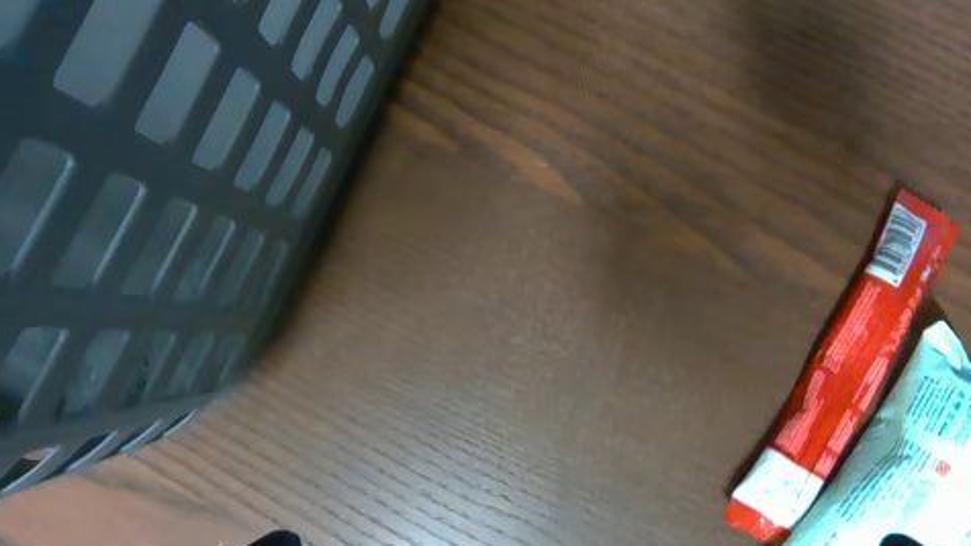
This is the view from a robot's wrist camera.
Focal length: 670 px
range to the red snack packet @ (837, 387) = 26.8cm
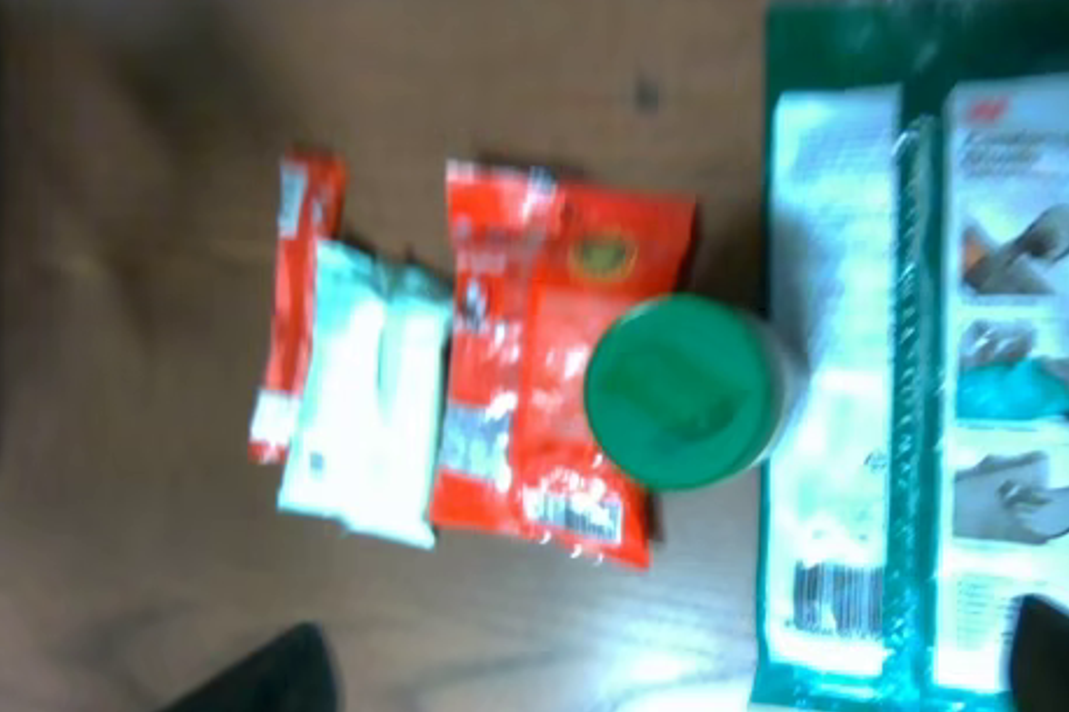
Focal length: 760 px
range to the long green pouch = 29.8cm
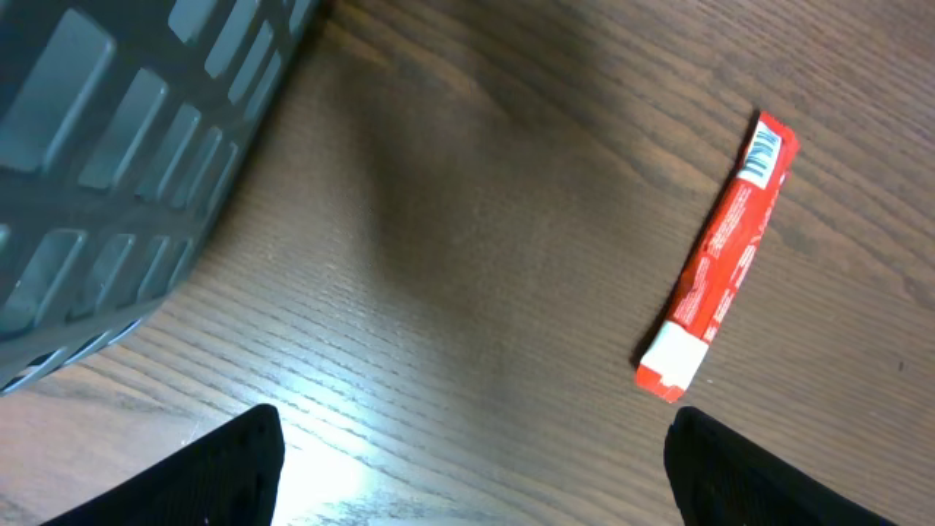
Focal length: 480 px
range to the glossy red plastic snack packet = 23.7cm
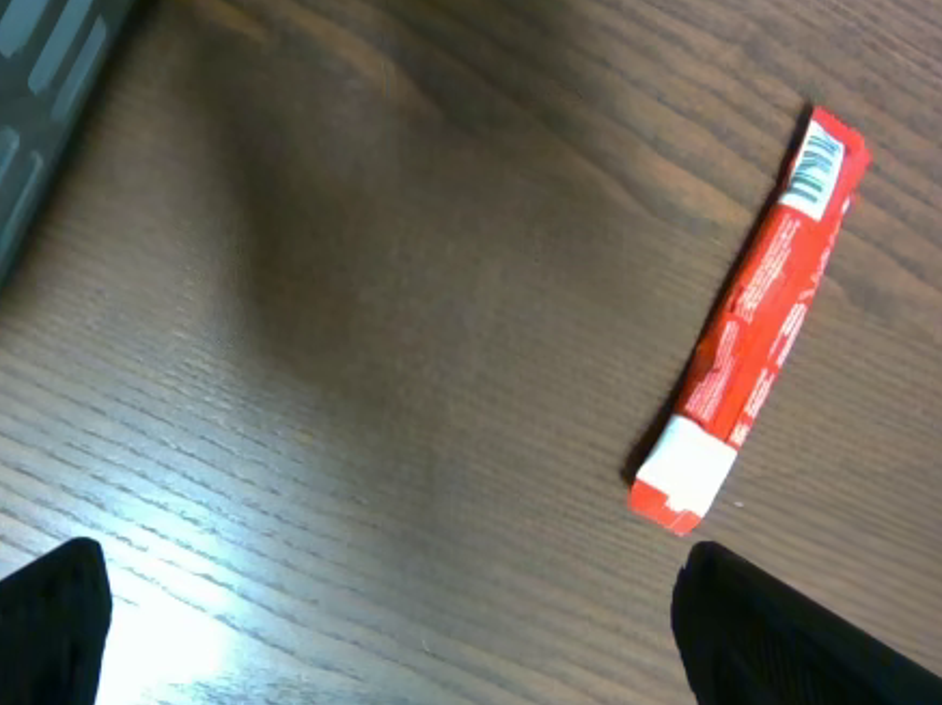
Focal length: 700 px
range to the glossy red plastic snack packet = 23.7cm
